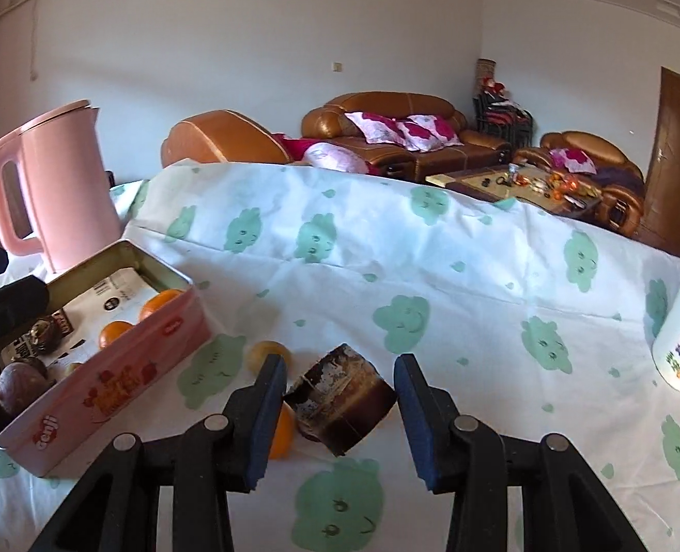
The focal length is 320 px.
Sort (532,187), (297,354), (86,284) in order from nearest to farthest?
(297,354) → (86,284) → (532,187)

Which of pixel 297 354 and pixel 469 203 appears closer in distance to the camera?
pixel 297 354

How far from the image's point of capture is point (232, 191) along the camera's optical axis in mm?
383

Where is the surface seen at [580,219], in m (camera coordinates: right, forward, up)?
(1.356, 1.396, 0.326)

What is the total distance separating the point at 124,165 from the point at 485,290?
245.4 centimetres

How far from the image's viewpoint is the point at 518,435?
0.518ft

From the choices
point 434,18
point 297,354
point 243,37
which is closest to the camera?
point 297,354

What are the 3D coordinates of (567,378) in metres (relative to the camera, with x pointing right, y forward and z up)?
(0.176, 0.189, -0.078)

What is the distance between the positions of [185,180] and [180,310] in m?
0.274

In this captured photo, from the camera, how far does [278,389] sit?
106 millimetres

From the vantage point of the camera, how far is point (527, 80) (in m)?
3.057

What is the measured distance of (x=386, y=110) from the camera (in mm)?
2632

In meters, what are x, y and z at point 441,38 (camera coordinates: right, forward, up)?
(1.229, 2.918, 2.888)

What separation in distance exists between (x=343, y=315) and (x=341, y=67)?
297.1 cm

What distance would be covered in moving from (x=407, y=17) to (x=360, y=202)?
361.3 cm

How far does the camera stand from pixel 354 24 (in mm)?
2311

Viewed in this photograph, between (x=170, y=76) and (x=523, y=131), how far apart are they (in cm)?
382.6

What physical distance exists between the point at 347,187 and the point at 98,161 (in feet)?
1.127

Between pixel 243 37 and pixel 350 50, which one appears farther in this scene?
pixel 350 50

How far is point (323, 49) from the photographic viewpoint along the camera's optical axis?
2.298 metres

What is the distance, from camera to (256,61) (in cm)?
204.6

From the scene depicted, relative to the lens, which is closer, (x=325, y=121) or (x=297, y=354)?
(x=297, y=354)

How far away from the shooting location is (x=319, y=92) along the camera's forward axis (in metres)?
2.496
